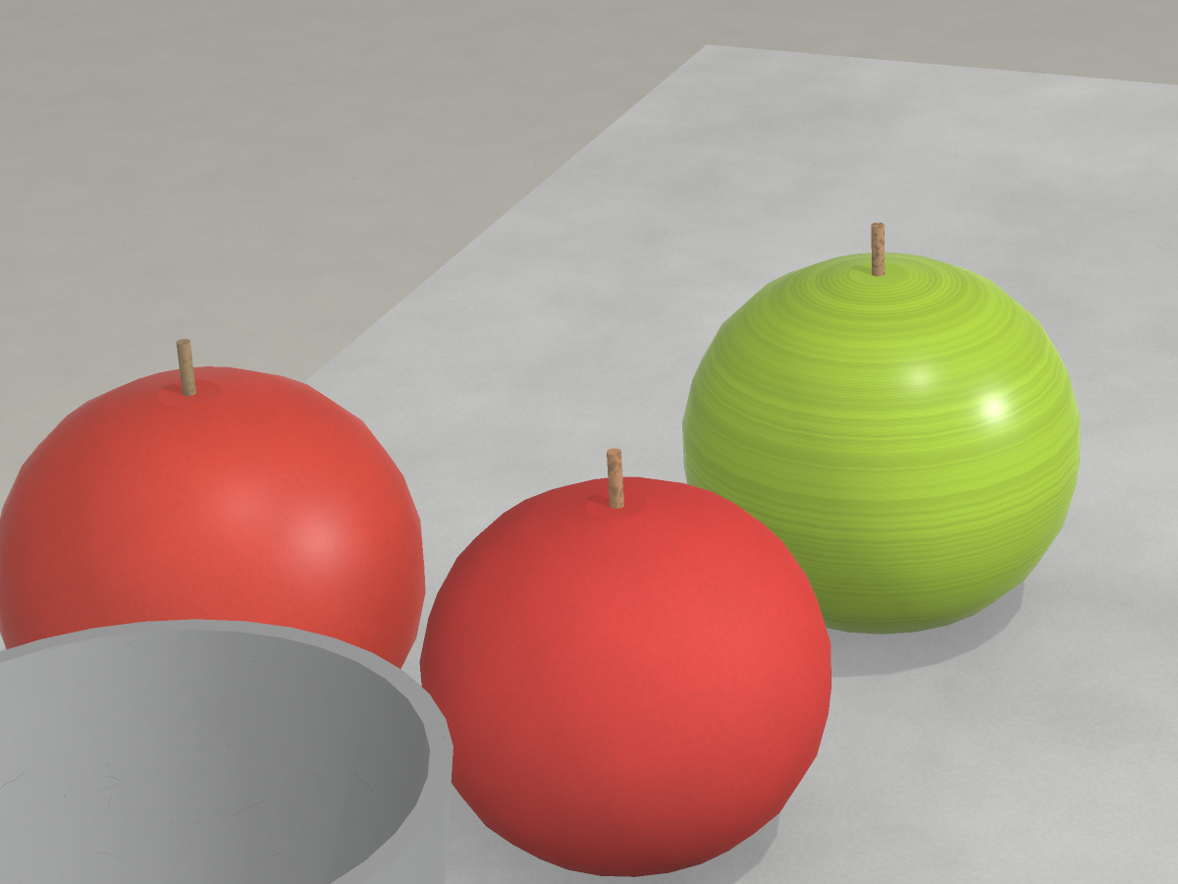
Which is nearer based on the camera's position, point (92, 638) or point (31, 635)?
point (92, 638)

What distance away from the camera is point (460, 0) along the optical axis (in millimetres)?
3948

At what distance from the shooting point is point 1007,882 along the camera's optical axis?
52.9cm

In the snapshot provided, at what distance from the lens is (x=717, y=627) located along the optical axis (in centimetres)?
50.4

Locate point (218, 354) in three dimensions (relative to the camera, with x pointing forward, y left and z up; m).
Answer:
(2.959, 0.358, 0.085)

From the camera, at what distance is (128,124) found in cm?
358.0

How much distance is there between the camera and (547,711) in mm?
502

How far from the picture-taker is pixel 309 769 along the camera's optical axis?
424mm

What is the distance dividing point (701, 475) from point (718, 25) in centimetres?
325.4

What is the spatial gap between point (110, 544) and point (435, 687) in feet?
0.21

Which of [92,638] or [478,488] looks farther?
[478,488]

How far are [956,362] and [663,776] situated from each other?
114 mm

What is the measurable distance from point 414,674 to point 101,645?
186mm

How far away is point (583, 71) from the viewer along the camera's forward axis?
12.031 feet

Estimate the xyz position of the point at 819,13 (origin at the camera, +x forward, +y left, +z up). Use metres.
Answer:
(3.822, -0.288, 0.535)

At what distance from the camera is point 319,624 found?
0.54 meters

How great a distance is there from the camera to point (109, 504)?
1.756ft

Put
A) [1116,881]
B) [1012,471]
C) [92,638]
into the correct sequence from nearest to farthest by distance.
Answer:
[92,638] → [1116,881] → [1012,471]

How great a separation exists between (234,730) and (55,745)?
0.03 metres

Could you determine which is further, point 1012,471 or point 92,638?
point 1012,471

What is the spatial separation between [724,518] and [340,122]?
306.5 centimetres

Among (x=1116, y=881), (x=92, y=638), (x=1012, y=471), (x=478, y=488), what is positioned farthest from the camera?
(x=478, y=488)

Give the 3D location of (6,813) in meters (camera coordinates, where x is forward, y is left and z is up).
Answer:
(0.423, 0.081, -0.051)
